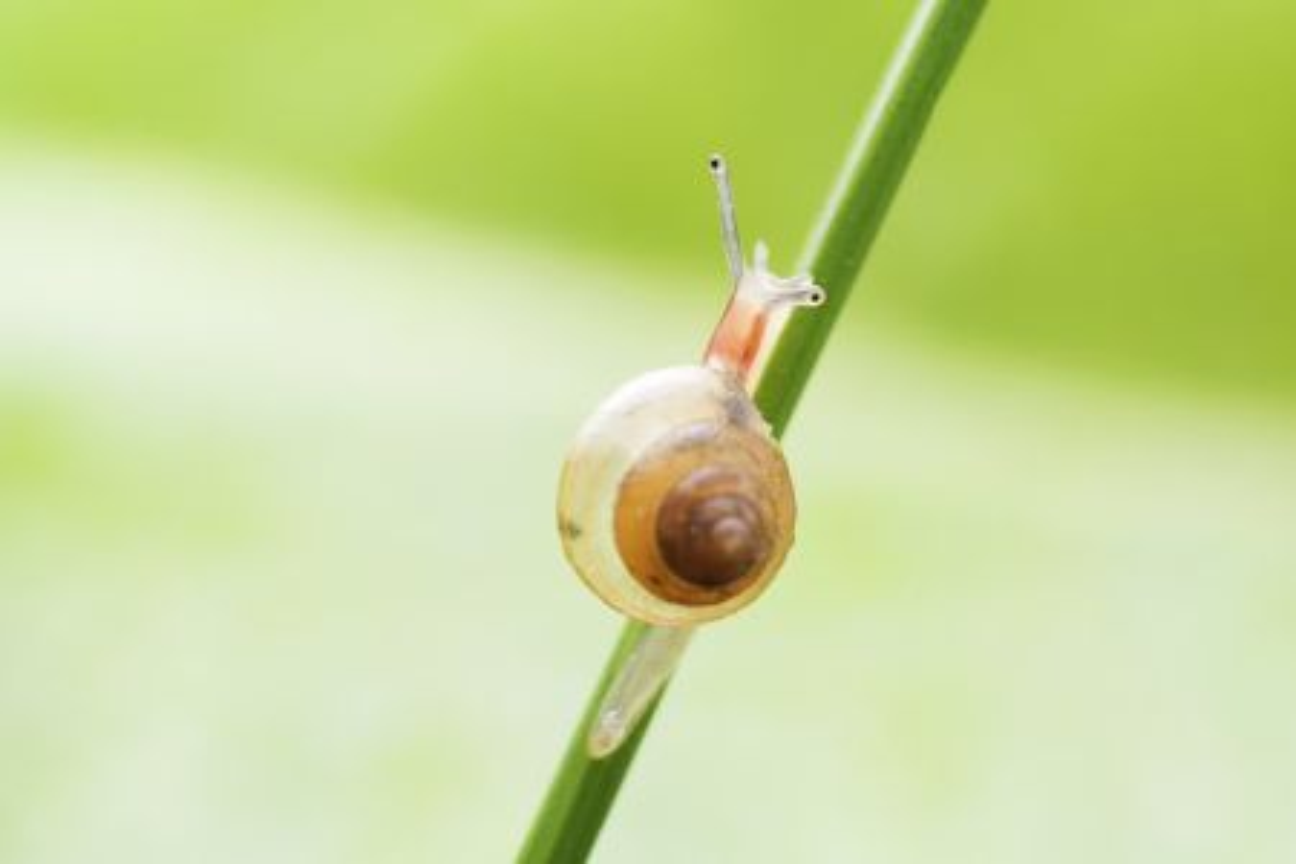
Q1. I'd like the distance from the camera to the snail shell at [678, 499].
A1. 13 cm

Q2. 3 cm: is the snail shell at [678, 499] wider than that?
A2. no

